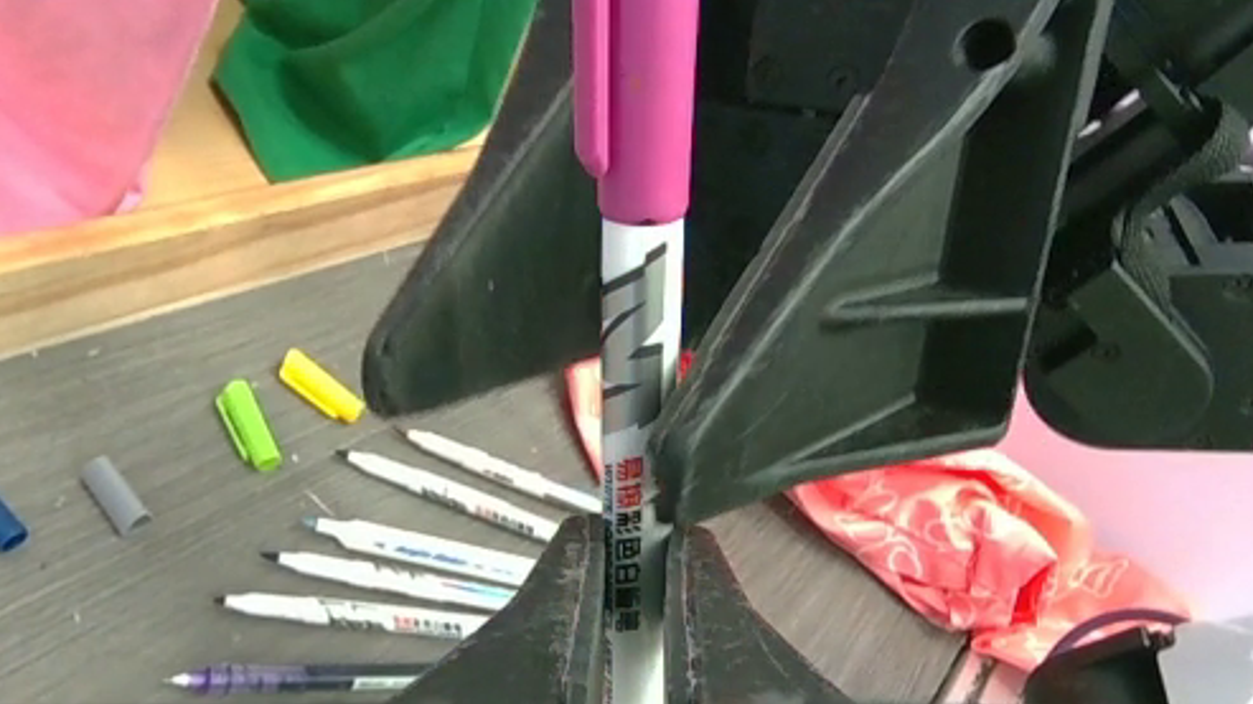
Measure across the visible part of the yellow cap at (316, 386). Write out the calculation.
True size ≈ 4.2 cm
Edges: (284, 361), (358, 418)
Size in the image = sqrt((358 - 284)^2 + (418 - 361)^2) = 93 px
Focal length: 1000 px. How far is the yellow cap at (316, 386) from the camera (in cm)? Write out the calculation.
Distance from the camera = focal length * true size / size in the image = 1000 * 4.2 / 93 = 45.2 cm
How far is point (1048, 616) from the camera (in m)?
0.589
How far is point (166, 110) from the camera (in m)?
0.372
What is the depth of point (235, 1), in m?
0.599
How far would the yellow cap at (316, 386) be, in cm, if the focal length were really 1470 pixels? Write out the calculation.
Distance from the camera = focal length * true size / size in the image = 1470 * 4.2 / 93 = 66.4 cm
